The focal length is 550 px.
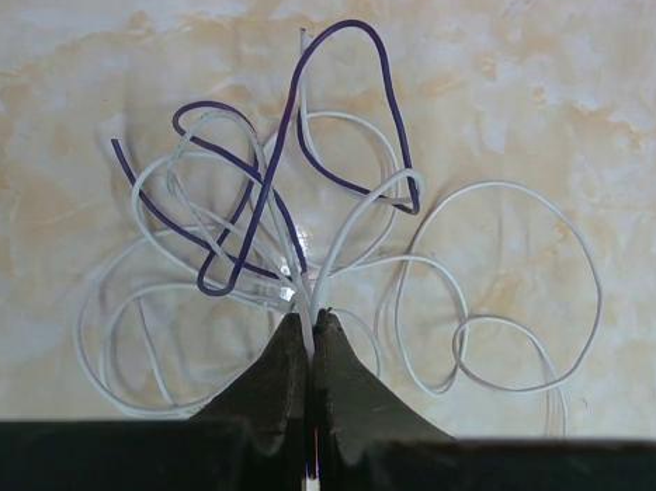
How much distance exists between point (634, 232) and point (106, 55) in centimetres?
24.4

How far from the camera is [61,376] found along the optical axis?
160mm

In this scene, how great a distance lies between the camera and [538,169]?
241 millimetres

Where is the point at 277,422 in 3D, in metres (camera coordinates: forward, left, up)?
(0.078, 0.007, -0.026)

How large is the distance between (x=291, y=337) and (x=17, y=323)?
8.8 centimetres

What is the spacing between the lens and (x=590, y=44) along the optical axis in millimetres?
253

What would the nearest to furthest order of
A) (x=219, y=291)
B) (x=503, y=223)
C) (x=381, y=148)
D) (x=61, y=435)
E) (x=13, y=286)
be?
(x=61, y=435), (x=13, y=286), (x=219, y=291), (x=381, y=148), (x=503, y=223)

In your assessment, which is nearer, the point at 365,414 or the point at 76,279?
the point at 365,414

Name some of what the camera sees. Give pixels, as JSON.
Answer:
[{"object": "white wire", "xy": [305, 302]}]

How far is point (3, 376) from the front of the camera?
0.153 meters

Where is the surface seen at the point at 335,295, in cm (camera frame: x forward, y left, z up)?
(19.9, -0.2, -1.8)

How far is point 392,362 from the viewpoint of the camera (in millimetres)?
210

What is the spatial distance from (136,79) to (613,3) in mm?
221

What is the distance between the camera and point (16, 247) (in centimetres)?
15.4

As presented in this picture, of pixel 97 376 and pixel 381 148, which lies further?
pixel 381 148

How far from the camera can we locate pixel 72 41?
161 mm

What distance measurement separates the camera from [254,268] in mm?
186

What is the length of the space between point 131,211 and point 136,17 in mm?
60
